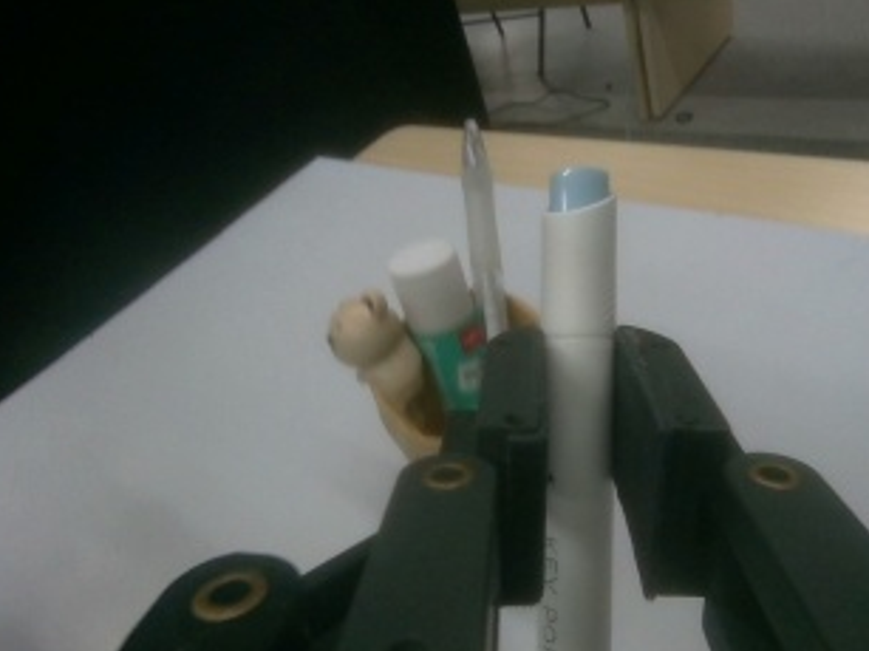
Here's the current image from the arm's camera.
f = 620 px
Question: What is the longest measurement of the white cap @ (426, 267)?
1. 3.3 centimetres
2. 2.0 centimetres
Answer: 1

